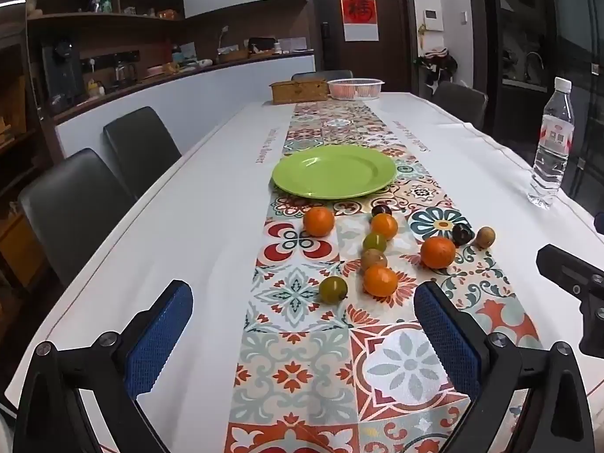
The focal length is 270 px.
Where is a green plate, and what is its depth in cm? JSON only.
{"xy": [324, 172], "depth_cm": 48.7}
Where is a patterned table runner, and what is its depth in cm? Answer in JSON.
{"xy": [344, 390], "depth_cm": 17.2}
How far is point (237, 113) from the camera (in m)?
1.11
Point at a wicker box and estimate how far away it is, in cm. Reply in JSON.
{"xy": [307, 91], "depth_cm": 112.8}
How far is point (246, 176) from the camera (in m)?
0.52
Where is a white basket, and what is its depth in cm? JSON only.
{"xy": [346, 89], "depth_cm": 109.8}
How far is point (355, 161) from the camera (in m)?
0.51
